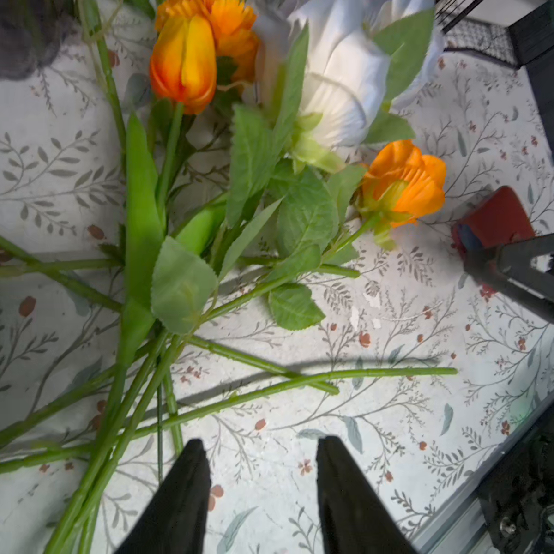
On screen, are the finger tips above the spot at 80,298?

No.

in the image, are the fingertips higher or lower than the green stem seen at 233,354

Lower.

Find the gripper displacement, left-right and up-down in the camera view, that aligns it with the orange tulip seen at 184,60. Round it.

1 in left, 4 in up.

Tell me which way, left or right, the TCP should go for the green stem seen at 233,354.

Left.

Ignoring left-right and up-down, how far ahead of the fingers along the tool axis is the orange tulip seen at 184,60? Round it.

4 in.

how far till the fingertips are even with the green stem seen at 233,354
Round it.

4 in.

